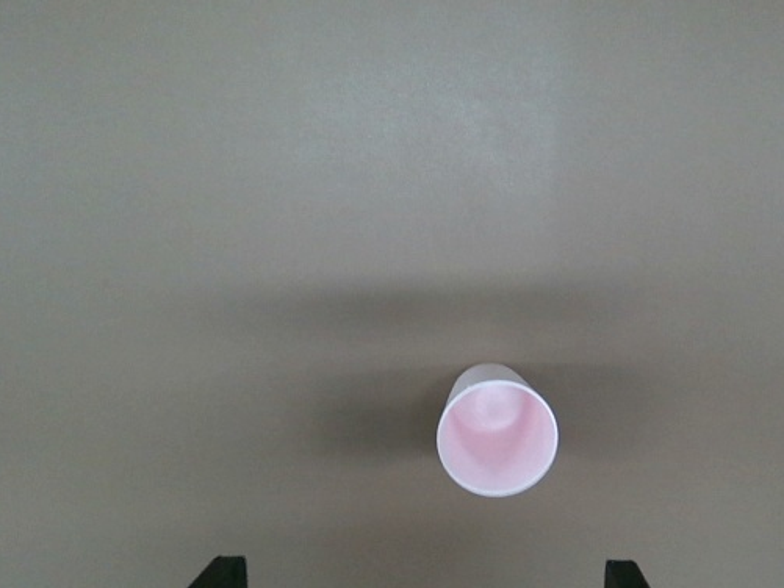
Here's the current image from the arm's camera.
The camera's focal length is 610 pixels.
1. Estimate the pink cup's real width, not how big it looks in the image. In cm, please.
The width across the pink cup works out to 8.0 centimeters.
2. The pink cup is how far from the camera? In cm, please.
Along the camera's viewing axis, the pink cup is 46.1 centimeters out.
